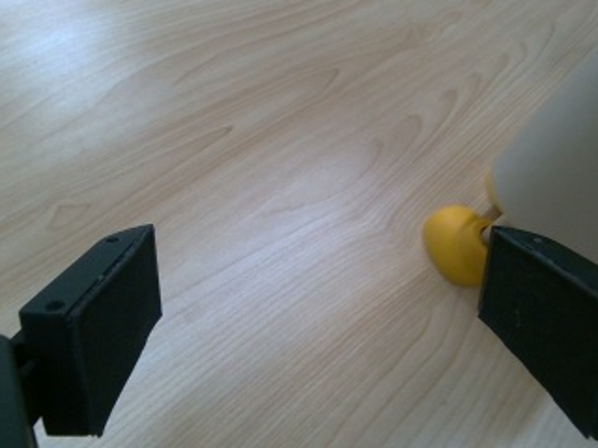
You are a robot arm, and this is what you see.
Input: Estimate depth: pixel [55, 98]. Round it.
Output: Approximately 0.22 metres.
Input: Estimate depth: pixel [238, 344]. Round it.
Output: Approximately 0.18 metres.
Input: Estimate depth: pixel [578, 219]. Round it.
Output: Approximately 0.14 metres.
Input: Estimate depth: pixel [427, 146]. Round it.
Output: Approximately 0.27 metres.
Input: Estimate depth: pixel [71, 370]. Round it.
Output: Approximately 0.06 metres.
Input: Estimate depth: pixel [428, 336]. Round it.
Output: Approximately 0.20 metres.
